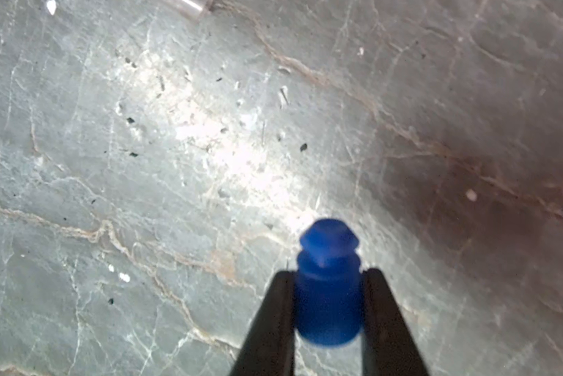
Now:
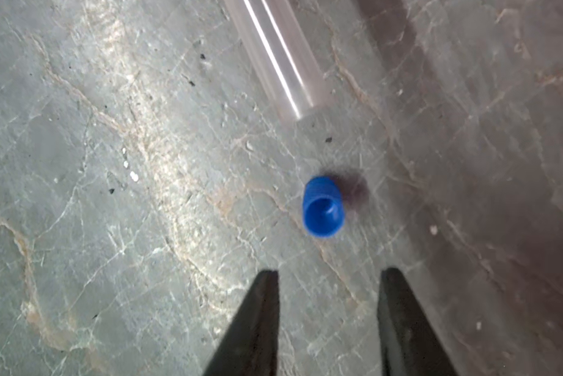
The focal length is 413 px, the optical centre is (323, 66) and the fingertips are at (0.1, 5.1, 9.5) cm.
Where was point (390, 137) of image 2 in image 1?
[373, 110]
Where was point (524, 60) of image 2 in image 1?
out of view
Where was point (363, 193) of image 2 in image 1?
[369, 189]
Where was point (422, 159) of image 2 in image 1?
[421, 118]
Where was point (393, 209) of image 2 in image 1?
[411, 191]
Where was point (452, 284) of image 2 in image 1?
[522, 248]
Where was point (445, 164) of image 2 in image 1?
[452, 111]
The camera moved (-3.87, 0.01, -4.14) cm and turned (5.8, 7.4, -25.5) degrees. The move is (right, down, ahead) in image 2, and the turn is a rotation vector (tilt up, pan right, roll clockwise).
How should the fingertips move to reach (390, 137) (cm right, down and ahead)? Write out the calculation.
In image 1: (373, 110)
Lens distortion: small
Corrected for the turn = (373, 110) rotated by (-5.8, -7.4, 25.5) degrees = (288, 157)
Disparity in x = 288 - 390 = -102 px
Pixels from centre = 288 - 323 = -35 px
Depth = (focal length × move right - pixels from centre × move ahead) / disparity = (413 × (-3.87) - (-35) × (-4.14)) / (-102) = (-1598.31 - 144.9) / (-102) = -1743.21 / (-102) = 17.1 cm
Right of the camera = (x - centre x) × depth / focal length = (390 - 323) × 17.1 / 413 = 2.8 cm
Down from the camera = (y - centre y) × depth / focal length = (137 - 66) × 17.1 / 413 = 2.9 cm
From the fingertips = (right, down, depth) - fingertips = (2.8, 2.9, 17.1) - (0.1, 5.1, 9.5) = (2.7, -2.2, 7.6) cm
Would the fingertips close on that exact spot? no
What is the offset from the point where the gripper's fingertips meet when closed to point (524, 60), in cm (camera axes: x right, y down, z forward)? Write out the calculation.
In image 1: out of view, so can't triangulate
Estimated depth ≈ 17.0 cm
Right of the camera = (x - centre x) × depth / focal length = (524 - 323) × 17.0 / 413 = 8.3 cm
Down from the camera = (y - centre y) × depth / focal length = (60 - 66) × 17.0 / 413 = -0.2 cm
From the fingertips = (right, down, depth) - fingertips = (8.3, -0.2, 17.0) - (0.1, 5.1, 9.5) = (8.2, -5.3, 7.5) cm
Would the fingertips close on that exact spot? no
